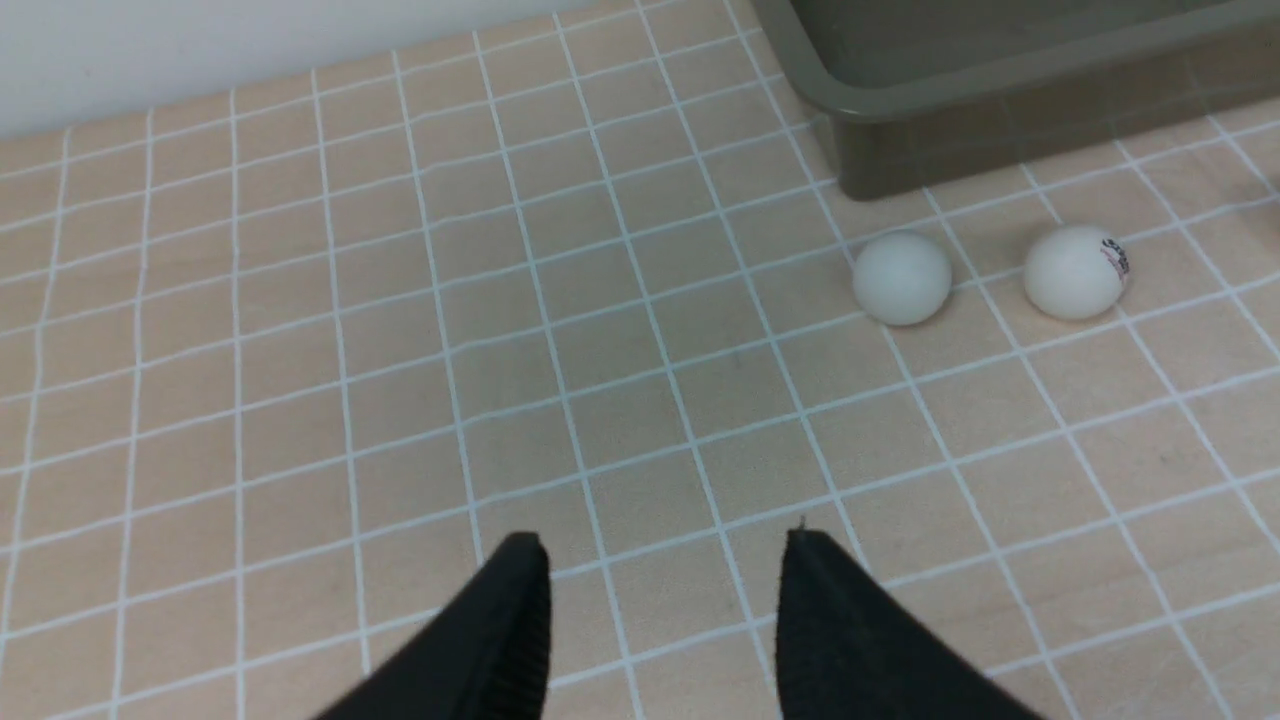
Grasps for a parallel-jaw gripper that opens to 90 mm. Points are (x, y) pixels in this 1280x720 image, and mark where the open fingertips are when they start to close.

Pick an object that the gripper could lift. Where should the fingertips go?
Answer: [[808, 261], [994, 328]]

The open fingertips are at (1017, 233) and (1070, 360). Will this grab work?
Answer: Yes

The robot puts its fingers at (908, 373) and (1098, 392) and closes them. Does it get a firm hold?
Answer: No

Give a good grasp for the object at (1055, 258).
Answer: [[994, 264], [1140, 320]]

